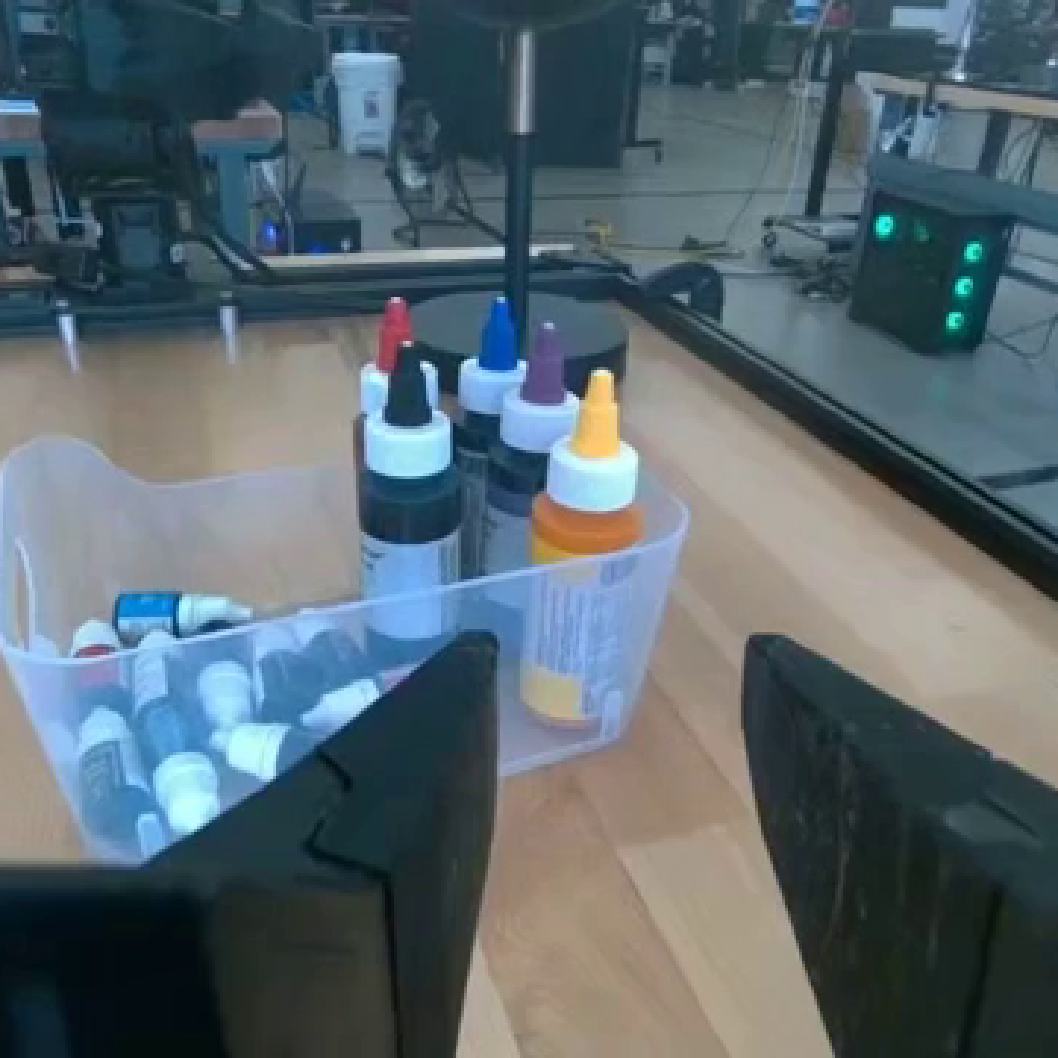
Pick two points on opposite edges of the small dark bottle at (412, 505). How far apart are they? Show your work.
Real size ≈ 3.2 cm
Edge pixels: (360, 505), (459, 505)
Apparent size = 459 - 360 = 99 px
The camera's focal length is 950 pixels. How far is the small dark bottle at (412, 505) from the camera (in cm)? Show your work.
Distance from the camera = focal length × real size / apparent size = 950 × 3.2 / 99 = 30.7 cm
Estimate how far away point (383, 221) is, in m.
3.385
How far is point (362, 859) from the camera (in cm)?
5.9
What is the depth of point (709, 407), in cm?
59.7
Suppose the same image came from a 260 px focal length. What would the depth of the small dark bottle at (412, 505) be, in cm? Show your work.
Distance from the camera = focal length × real size / apparent size = 260 × 3.2 / 99 = 8.4 cm
